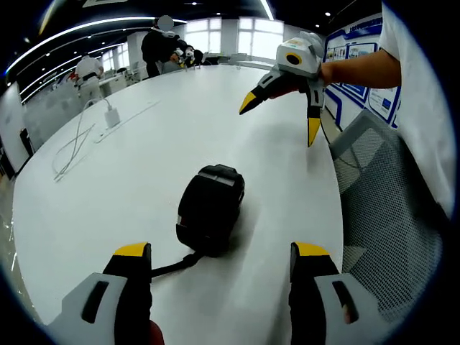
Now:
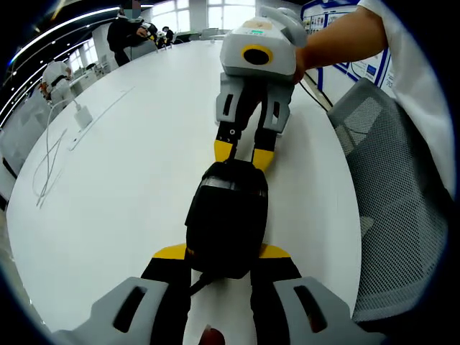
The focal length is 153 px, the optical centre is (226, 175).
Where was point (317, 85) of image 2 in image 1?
[335, 120]
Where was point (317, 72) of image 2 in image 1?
[336, 106]
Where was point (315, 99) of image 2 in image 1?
[321, 130]
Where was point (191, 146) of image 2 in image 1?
[204, 155]
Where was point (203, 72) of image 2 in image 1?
[225, 97]
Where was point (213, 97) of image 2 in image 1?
[230, 120]
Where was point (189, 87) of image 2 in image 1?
[211, 108]
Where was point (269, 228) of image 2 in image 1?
[254, 226]
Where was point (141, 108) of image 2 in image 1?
[167, 119]
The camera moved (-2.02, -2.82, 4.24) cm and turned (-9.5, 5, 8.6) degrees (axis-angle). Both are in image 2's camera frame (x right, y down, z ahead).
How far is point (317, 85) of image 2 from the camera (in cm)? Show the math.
Same point in image 1: (335, 120)
Lens distortion: too large to triangulate
Estimated depth ~ 229.3 cm
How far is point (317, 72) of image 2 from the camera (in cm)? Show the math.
Same point in image 1: (336, 106)
Lens distortion: too large to triangulate
Estimated depth ~ 216.0 cm
